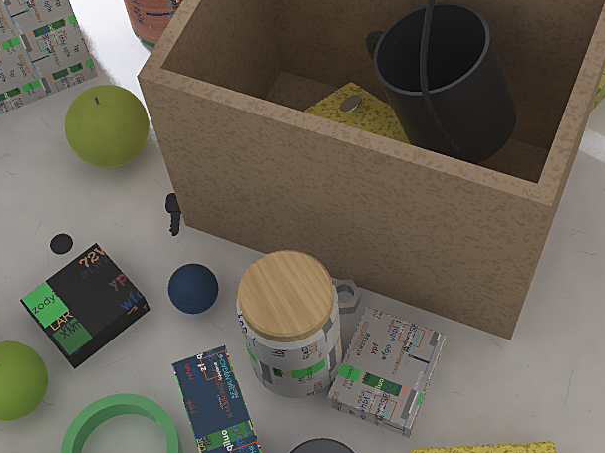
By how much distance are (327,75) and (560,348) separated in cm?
33.1

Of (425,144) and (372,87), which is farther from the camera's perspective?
(372,87)

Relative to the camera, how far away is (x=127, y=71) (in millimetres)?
1007

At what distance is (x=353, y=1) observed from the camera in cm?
86.1

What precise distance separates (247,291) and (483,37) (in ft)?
0.876

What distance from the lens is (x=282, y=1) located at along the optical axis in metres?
0.899

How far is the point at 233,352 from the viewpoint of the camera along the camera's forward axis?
2.805 feet

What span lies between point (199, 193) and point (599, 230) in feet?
1.130

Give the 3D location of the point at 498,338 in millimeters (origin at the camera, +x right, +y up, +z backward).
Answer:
(161, -92, -848)

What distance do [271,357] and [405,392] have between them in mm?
118

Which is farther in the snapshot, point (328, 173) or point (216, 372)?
point (328, 173)

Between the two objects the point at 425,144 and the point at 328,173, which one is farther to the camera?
the point at 425,144

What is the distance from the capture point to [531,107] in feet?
2.907

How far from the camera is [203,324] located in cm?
86.9

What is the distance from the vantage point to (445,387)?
0.830 m

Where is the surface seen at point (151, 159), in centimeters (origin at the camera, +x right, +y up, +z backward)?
(-14.2, 6.3, -95.4)

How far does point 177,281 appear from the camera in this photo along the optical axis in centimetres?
84.5
